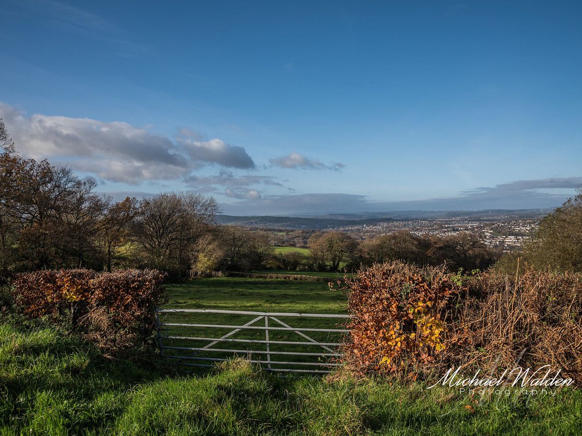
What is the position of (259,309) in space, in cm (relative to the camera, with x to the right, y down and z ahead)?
(-191, 569, 1957)

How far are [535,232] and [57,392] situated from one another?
103 ft

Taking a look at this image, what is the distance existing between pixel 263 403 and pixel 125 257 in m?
32.4

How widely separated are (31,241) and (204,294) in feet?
40.3

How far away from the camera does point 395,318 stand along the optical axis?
5.26m

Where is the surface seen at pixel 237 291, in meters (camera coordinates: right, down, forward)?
(-4.85, 6.76, 28.88)

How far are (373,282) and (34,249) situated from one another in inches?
984

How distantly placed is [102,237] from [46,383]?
99.5 ft

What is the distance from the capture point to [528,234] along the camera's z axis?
27.0m

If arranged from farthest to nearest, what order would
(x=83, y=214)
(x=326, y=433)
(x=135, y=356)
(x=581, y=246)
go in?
(x=83, y=214), (x=581, y=246), (x=135, y=356), (x=326, y=433)

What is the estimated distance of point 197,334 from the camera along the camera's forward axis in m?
13.2

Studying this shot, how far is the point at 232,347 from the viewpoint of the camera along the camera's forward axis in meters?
11.1

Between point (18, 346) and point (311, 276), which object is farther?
point (311, 276)

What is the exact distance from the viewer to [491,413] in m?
3.97

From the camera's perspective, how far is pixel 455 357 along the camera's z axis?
5008mm

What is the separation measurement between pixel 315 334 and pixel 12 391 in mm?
11358

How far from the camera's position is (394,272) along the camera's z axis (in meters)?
5.49

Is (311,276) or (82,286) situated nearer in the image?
(82,286)

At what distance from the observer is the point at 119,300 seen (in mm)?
7166

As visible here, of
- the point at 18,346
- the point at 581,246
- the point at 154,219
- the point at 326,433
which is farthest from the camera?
the point at 154,219

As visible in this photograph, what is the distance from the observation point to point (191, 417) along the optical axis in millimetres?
3659

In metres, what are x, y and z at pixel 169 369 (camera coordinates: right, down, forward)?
(-2.61, 3.26, 6.83)

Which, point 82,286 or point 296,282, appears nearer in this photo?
point 82,286
